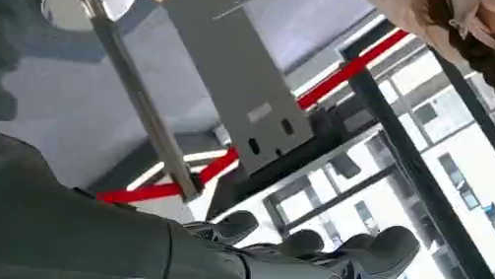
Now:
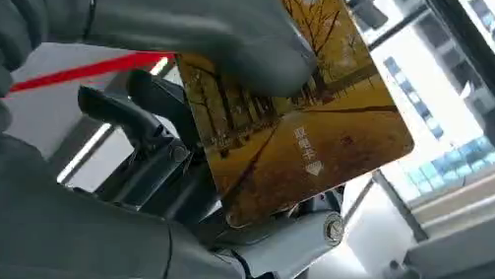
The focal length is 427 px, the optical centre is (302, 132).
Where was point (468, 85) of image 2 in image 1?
[435, 239]
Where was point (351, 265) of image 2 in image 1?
out of view
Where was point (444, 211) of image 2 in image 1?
out of view
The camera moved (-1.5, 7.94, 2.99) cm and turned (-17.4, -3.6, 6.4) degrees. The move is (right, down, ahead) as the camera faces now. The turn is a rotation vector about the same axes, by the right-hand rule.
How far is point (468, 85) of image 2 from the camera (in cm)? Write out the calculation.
Match in image 1: (435, 239)
Lens distortion: small
Without the rotation = (435, 239) rotated by (17.4, 3.6, -6.4) degrees = (466, 91)
Parallax in y = 91 - 85 = 6 px, too small to triangulate
Depth by eye ≈ 357.6 cm
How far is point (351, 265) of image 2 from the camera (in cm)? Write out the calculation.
Match in image 1: out of view, so can't triangulate
Depth by eye ≈ 324.4 cm
